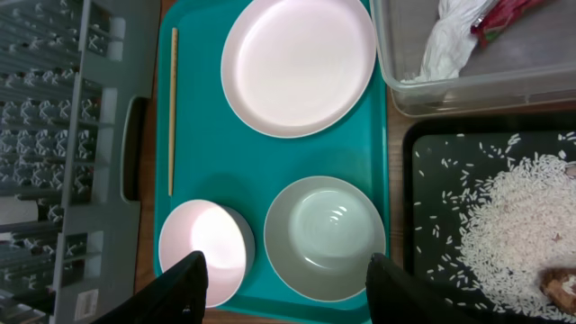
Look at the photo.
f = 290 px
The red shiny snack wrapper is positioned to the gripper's right.
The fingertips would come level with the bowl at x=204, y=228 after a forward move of 229 mm.
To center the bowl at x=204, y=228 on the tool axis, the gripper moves 104 mm left and 160 mm down.
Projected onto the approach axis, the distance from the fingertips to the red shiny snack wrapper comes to 214 mm.
